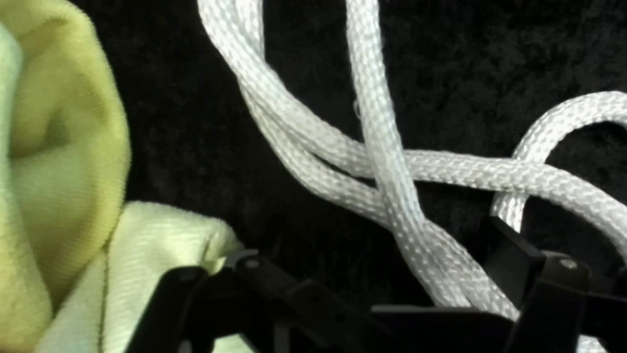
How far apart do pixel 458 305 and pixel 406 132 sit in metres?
0.079

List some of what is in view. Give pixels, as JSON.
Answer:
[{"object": "rope", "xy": [381, 128]}]

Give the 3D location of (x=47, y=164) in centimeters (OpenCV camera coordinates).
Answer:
(-9.0, -0.5, 12.1)

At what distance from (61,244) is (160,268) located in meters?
0.033

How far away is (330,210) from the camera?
0.552 ft

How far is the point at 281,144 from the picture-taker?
0.518 ft

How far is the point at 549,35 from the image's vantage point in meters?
0.169

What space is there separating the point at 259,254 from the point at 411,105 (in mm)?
98

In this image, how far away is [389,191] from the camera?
0.144 m

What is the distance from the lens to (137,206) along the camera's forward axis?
0.482 feet

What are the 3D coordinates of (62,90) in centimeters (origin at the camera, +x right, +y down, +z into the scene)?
(-10.1, -3.5, 14.4)

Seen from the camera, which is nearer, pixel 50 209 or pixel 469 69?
pixel 50 209

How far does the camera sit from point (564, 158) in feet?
0.567

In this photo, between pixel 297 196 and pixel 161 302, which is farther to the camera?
pixel 297 196

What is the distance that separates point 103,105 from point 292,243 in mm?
99

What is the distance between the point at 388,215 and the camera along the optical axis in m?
0.150

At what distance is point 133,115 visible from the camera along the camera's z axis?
16.0 cm

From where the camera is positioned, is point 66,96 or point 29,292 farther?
point 66,96
